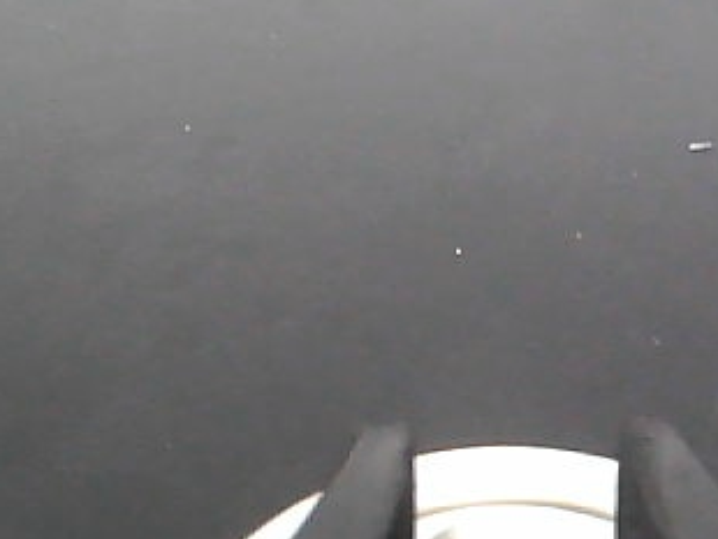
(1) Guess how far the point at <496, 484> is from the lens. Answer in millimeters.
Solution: Estimated at 151 millimeters.
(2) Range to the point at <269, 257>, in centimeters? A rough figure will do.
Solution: The point at <269, 257> sits about 34 centimeters away.
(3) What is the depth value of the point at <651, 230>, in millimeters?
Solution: The depth is 338 millimeters.
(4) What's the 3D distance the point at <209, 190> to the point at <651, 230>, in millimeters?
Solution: 140 millimeters or so.
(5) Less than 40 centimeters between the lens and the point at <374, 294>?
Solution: Yes
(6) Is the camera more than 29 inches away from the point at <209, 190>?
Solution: No
